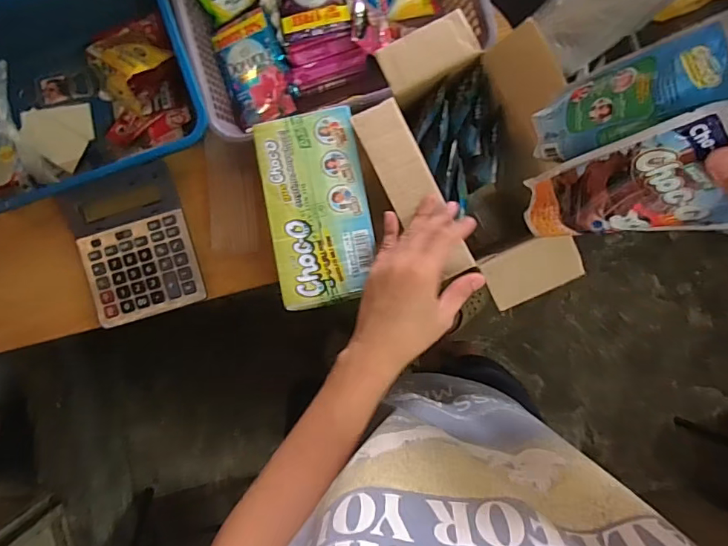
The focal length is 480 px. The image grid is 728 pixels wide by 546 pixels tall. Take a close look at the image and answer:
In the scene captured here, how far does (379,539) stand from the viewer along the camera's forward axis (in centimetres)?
29.7

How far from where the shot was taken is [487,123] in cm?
52.0

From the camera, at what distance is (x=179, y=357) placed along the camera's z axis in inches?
51.98

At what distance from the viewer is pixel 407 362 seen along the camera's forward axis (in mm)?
424

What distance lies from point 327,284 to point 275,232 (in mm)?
76

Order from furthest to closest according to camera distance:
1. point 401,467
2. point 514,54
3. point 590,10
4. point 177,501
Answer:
1. point 177,501
2. point 590,10
3. point 514,54
4. point 401,467

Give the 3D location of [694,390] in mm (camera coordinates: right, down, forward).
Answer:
(942, 338, 1488)

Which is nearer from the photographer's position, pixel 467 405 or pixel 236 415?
pixel 467 405

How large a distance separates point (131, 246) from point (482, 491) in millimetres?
496

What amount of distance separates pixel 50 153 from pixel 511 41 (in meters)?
0.579

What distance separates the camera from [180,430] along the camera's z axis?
4.368 feet

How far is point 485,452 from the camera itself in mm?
425

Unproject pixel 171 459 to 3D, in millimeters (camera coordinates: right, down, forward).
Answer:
(-555, 535, 1327)

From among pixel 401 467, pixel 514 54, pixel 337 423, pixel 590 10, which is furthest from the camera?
pixel 590 10

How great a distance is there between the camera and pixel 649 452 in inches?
57.22

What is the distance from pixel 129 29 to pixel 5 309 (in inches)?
16.29

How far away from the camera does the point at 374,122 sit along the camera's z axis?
19.25 inches

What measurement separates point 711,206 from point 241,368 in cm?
126.2

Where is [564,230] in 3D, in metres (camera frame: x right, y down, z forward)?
(0.137, -0.030, 0.346)

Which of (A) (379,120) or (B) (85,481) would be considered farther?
(B) (85,481)

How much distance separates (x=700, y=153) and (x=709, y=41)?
0.185 ft

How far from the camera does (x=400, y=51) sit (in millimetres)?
492

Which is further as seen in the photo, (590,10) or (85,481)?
(85,481)
